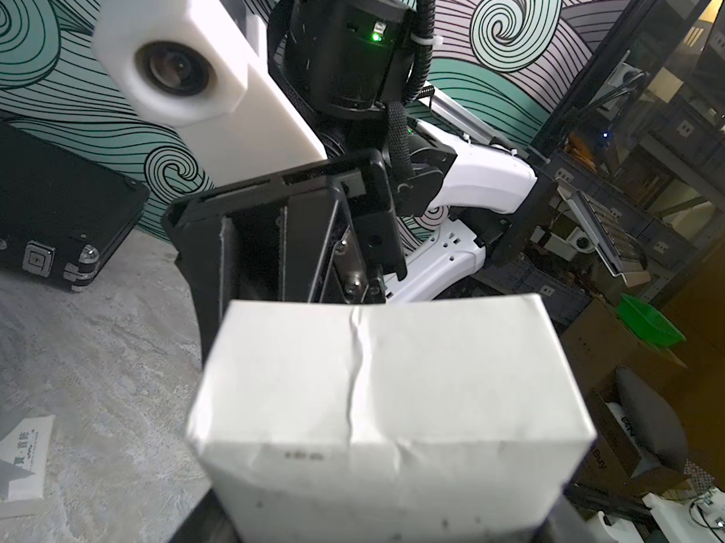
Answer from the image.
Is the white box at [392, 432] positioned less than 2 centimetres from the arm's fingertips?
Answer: nope
